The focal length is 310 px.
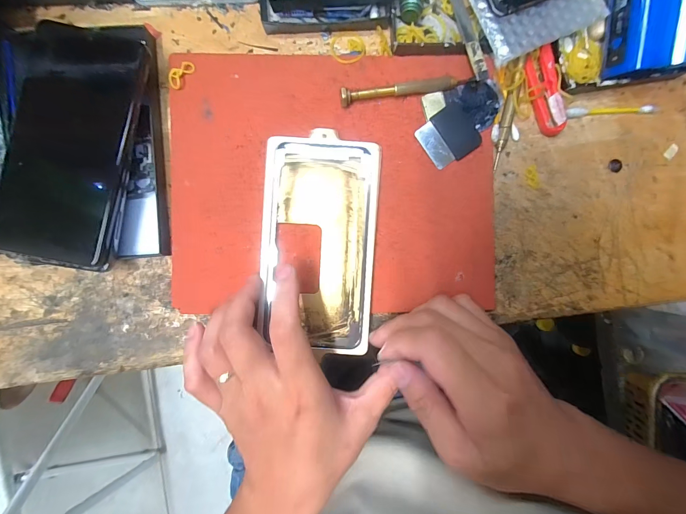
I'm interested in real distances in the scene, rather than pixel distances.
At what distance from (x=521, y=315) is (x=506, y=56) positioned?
194 mm

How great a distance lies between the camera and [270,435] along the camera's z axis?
199 mm

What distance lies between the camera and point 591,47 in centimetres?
23.9

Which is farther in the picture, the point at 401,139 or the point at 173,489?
the point at 173,489

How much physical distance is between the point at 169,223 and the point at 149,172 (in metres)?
0.04

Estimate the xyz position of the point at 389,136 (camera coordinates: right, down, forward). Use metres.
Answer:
(0.036, -0.094, 0.241)

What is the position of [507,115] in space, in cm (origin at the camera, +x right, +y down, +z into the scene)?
(12.7, -11.0, 23.9)

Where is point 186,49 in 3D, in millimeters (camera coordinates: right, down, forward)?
(-122, -162, 240)

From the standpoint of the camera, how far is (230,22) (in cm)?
24.0

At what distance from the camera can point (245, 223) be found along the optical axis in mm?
240

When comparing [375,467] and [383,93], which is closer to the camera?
[383,93]

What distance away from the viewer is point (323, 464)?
0.20 m

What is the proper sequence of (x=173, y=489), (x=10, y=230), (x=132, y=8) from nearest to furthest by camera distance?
(x=10, y=230)
(x=132, y=8)
(x=173, y=489)

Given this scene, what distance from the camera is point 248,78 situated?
0.24 meters

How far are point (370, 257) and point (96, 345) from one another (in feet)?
0.73

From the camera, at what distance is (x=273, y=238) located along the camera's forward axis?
0.23 meters

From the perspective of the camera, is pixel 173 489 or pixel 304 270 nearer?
pixel 304 270

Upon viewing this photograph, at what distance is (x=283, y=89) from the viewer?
238mm

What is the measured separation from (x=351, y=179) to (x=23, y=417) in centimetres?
100.8

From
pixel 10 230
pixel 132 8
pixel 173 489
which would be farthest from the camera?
pixel 173 489

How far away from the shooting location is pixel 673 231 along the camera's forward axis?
0.815ft

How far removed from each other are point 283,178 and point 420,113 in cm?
11.8

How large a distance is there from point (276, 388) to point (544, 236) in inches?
9.18
